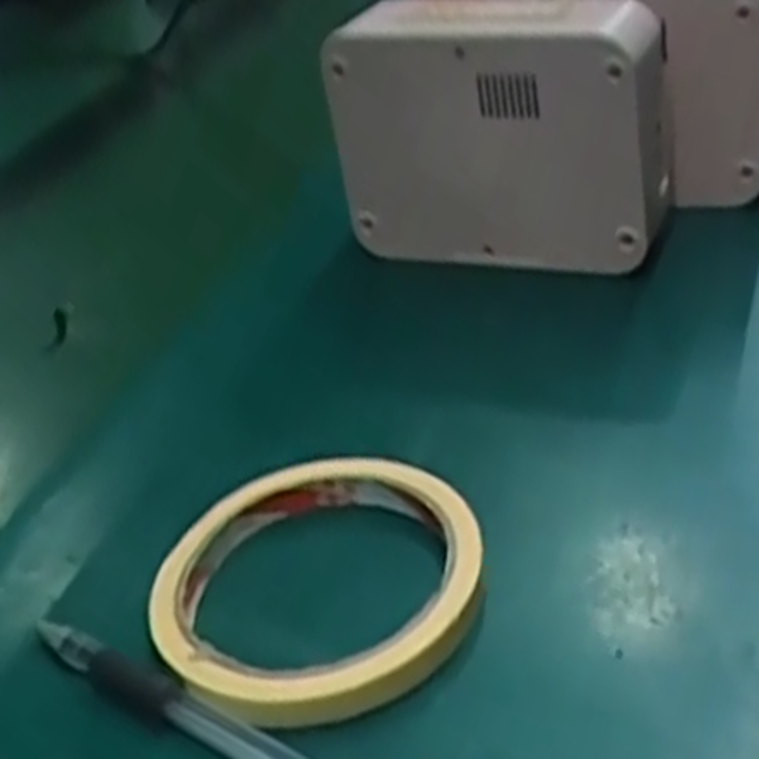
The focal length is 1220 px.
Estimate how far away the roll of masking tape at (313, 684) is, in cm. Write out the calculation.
Endpoints: (149, 592), (483, 592)
True size ≈ 9.3 cm
Apparent size = 483 - 149 = 334 px
Depth = focal length · true size / apparent size = 1220 · 9.3 / 334 = 34.0 cm
